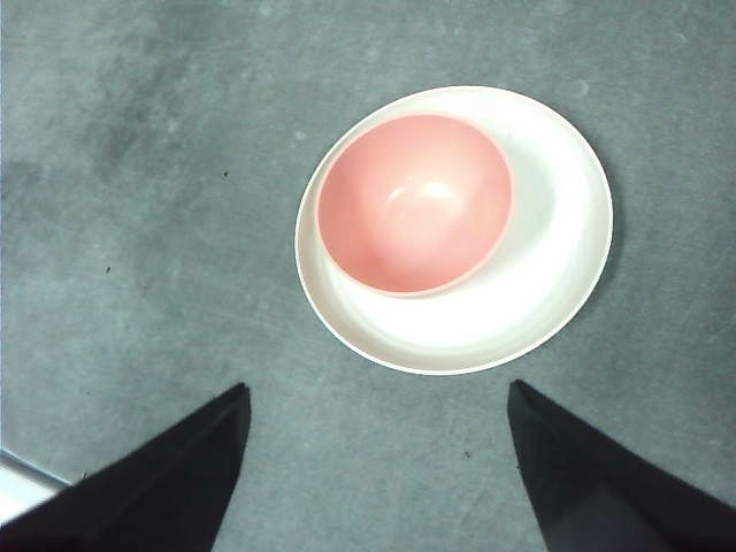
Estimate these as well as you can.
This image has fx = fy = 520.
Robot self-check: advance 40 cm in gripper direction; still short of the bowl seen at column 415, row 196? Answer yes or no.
no
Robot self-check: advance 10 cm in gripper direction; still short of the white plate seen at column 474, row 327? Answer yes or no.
yes
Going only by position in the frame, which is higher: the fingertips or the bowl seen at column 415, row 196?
the bowl seen at column 415, row 196
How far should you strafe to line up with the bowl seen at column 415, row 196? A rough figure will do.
0.03 m to the right
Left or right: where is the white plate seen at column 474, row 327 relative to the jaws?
right
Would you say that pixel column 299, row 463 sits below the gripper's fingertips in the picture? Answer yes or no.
yes
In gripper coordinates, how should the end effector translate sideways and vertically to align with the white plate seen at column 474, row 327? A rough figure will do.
0.06 m to the right, 0.07 m down
